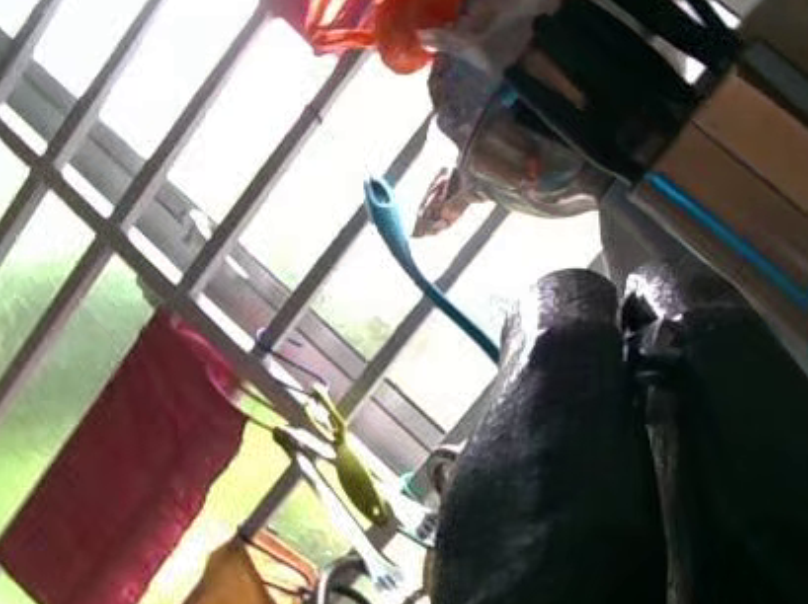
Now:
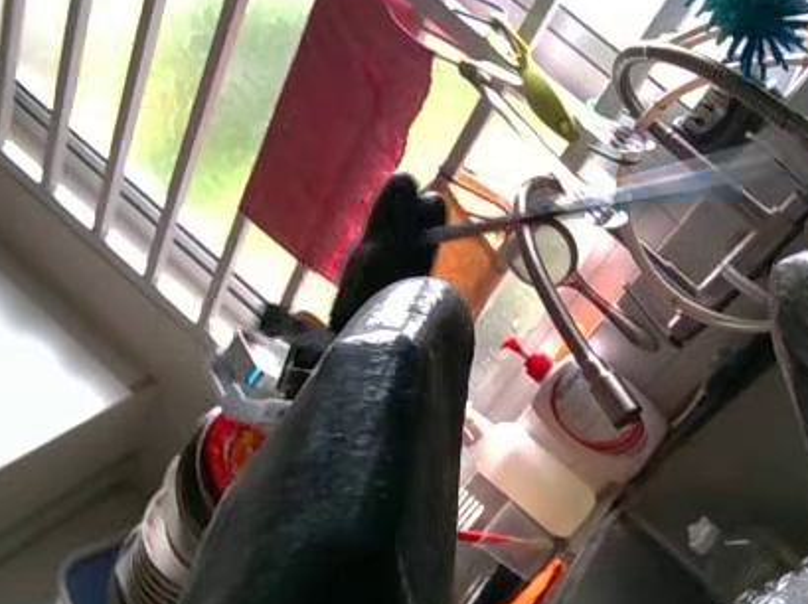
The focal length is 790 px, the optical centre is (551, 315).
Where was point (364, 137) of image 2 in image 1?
[158, 488]
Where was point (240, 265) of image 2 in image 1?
out of view
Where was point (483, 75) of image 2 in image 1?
[296, 443]
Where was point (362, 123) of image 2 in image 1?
[158, 475]
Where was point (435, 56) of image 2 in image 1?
[249, 419]
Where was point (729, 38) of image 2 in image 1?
hidden
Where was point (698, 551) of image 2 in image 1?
out of view
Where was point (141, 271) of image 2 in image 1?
out of view
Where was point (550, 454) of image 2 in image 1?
out of view
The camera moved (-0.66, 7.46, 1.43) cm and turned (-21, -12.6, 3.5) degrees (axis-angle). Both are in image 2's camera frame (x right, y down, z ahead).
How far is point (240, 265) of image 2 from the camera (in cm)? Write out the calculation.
Same point in image 1: out of view, so can't triangulate
Depth ≈ 102.0 cm
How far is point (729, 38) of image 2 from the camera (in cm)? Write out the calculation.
Same point in image 1: hidden, so can't triangulate
Depth ≈ 48.6 cm
